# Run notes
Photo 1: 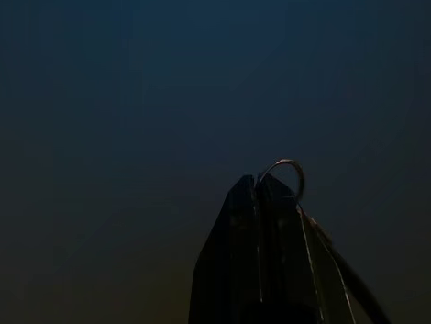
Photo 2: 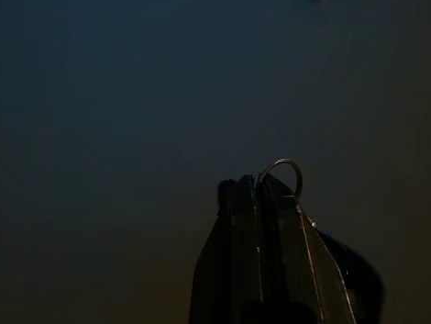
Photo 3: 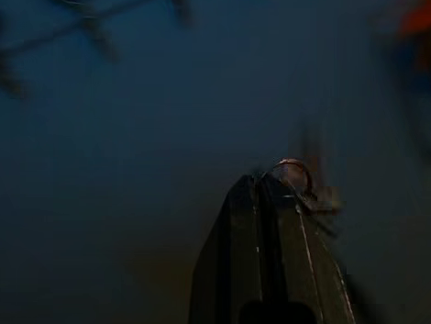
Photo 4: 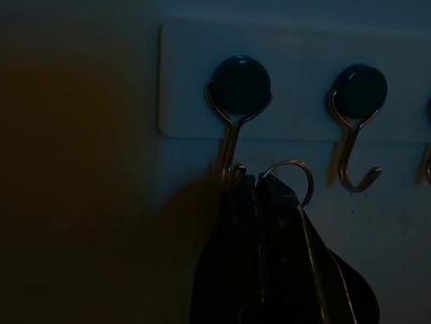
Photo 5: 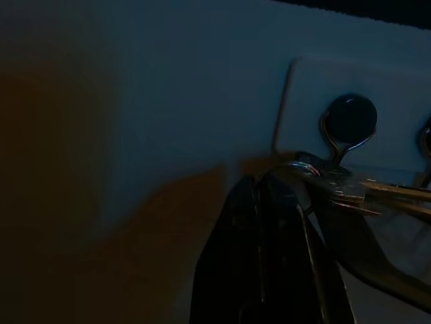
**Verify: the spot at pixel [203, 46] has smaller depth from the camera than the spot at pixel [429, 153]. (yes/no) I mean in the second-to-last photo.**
Yes.

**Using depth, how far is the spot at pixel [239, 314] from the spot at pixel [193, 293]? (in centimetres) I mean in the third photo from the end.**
1.3 cm.

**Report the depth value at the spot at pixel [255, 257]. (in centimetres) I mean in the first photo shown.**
7.8 cm.

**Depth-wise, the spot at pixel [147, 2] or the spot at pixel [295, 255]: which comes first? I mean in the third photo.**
The spot at pixel [295, 255].

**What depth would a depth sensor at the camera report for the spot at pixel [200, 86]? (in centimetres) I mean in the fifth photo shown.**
11.0 cm.

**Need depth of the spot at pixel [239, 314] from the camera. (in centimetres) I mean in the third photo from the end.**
6.8 cm.

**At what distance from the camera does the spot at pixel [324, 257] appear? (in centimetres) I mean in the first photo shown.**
7.8 cm.

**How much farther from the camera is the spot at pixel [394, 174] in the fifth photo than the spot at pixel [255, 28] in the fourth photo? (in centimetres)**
2.5 cm.

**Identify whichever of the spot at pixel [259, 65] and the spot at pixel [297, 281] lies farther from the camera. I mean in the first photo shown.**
The spot at pixel [259, 65].

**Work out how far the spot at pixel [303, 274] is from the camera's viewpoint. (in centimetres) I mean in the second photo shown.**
7.2 cm.

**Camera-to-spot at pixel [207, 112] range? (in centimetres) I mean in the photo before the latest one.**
10.5 cm.

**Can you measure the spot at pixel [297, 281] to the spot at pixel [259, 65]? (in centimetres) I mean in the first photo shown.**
25.5 cm.

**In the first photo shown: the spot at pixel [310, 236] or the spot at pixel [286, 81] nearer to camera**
The spot at pixel [310, 236].

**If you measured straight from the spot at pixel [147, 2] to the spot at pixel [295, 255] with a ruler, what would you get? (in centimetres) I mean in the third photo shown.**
12.0 cm.

